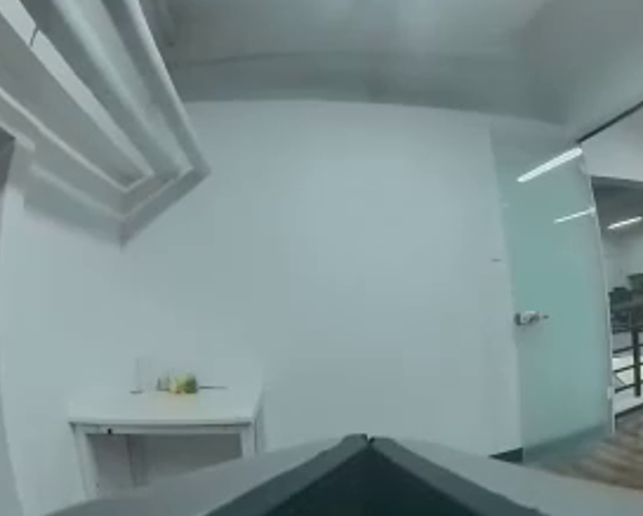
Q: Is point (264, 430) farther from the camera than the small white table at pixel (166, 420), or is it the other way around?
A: point (264, 430)
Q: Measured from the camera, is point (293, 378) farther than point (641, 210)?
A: No.
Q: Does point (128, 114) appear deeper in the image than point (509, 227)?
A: No.
